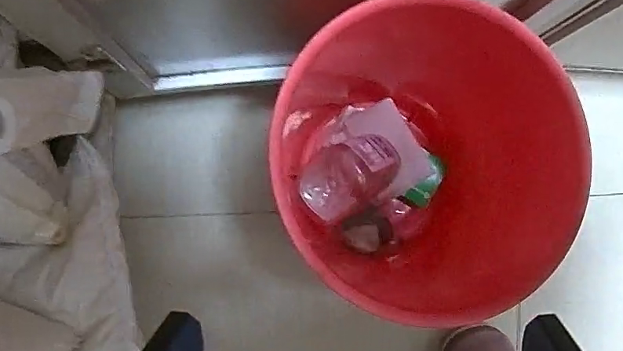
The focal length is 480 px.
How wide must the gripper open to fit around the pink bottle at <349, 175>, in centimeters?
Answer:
It measures about 5.9 cm.
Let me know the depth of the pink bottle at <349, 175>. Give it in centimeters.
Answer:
I'd say 40.0 cm.
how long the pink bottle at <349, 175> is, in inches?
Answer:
It measures roughly 3.4 in.
